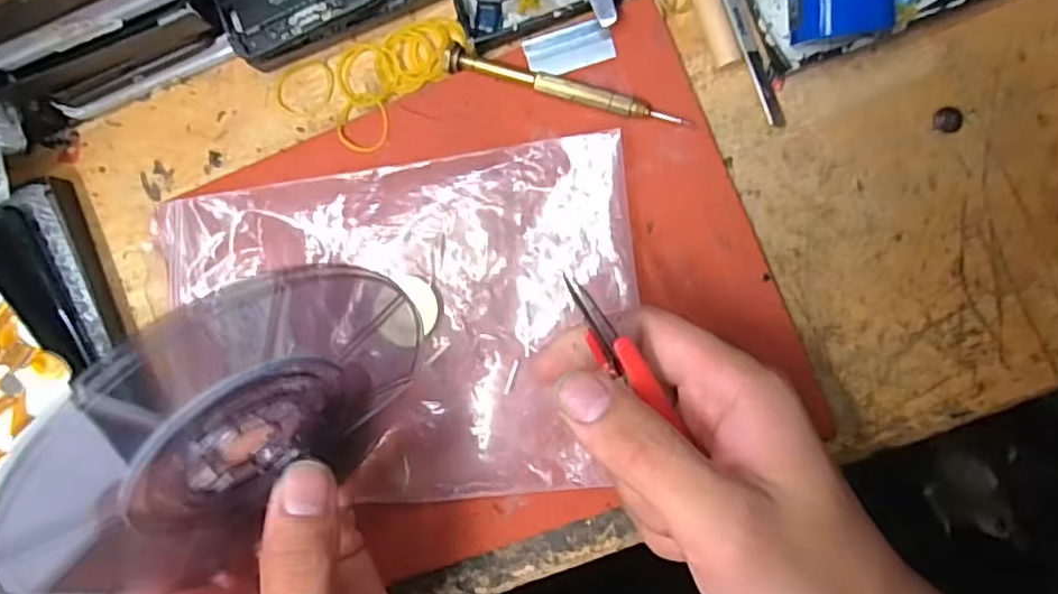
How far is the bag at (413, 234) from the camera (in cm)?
30.1
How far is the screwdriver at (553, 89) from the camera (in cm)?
29.7
